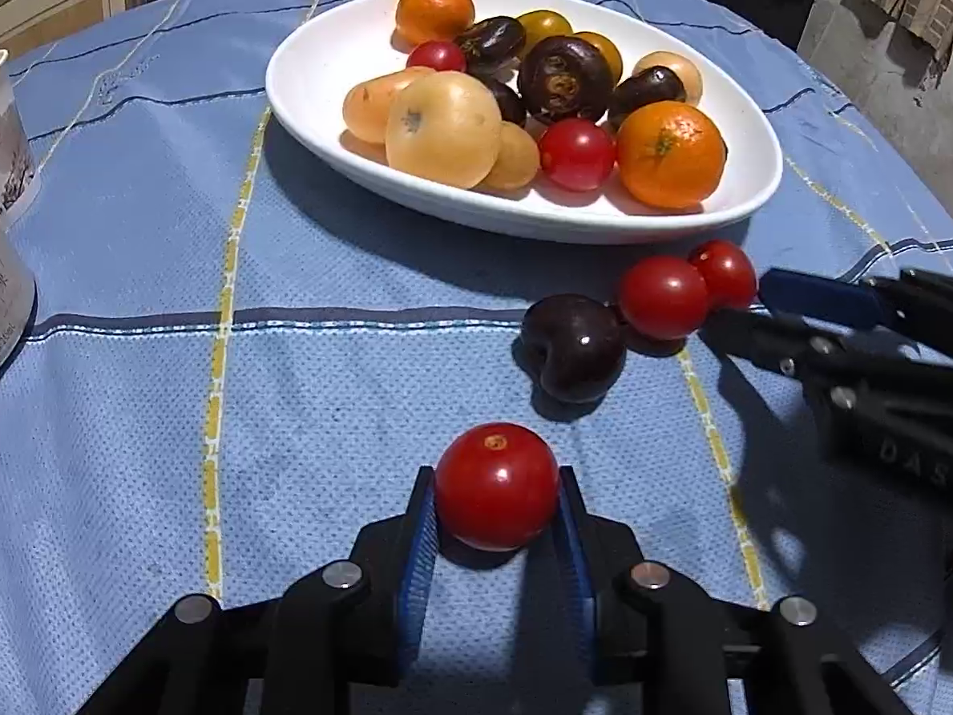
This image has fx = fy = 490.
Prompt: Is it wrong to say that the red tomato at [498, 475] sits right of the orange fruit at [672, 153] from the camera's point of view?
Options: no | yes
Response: yes

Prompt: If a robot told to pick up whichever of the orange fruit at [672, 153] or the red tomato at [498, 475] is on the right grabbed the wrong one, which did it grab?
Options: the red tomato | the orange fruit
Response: the red tomato

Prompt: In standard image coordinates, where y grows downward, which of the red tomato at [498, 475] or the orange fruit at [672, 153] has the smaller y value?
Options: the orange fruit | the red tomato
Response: the orange fruit

